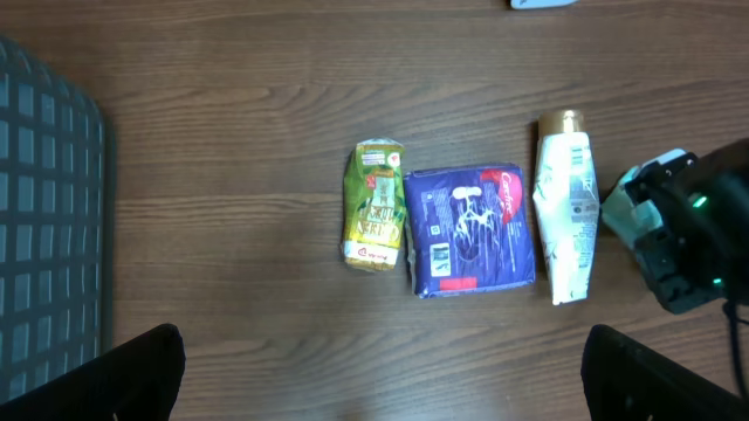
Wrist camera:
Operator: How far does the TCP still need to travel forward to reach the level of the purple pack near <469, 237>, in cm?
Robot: It's 25.8cm.
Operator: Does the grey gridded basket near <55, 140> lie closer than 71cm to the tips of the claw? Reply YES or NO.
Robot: YES
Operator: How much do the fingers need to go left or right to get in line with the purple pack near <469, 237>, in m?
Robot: Best guess: 0.093m to the right.
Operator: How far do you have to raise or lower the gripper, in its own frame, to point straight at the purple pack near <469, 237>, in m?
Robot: It's 0.118m down.
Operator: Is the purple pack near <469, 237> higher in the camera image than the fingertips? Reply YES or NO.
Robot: YES.
